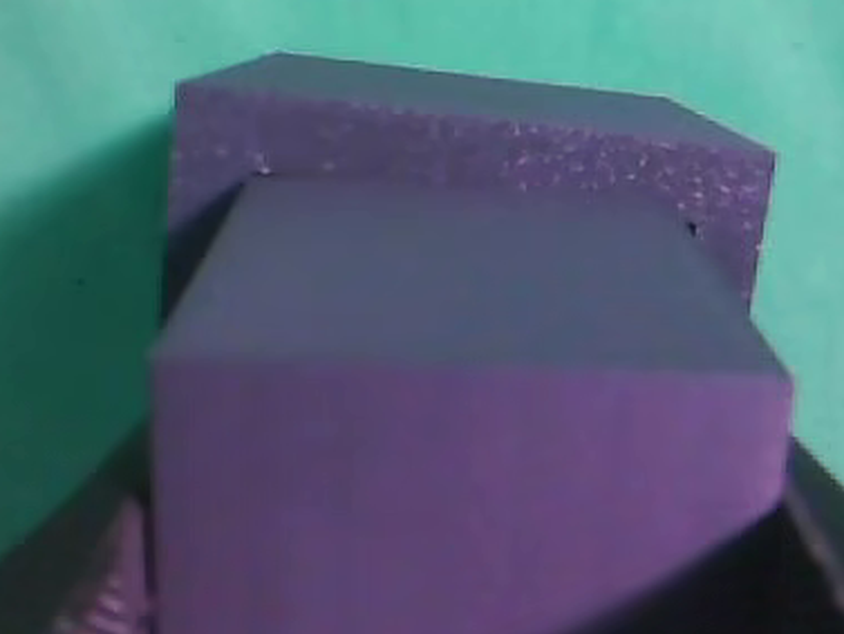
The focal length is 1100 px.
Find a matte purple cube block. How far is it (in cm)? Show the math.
Position in the image: (462, 417)
Edge pixels: (155, 470), (784, 459)
Apparent size = √((784 − 155)² + (470 − 459)²) = 629 px
Actual size ≈ 5.4 cm
Depth = focal length × actual size ÷ apparent size = 1100 × 5.4 ÷ 629 = 9.4 cm
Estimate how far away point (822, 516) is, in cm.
9.4
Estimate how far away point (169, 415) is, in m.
0.09
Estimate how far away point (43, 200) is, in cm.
23.3
